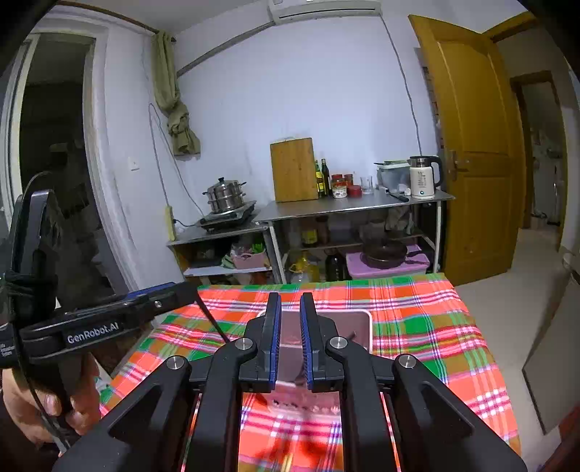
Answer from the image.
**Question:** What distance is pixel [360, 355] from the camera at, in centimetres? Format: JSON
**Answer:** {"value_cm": 7.0}

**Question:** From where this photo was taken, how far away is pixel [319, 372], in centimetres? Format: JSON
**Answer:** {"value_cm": 6.8}

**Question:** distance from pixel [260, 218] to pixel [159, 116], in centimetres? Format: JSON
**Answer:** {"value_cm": 112.2}

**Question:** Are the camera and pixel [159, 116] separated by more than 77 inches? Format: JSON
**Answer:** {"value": false}

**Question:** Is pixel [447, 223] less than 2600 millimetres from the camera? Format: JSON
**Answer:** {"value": true}

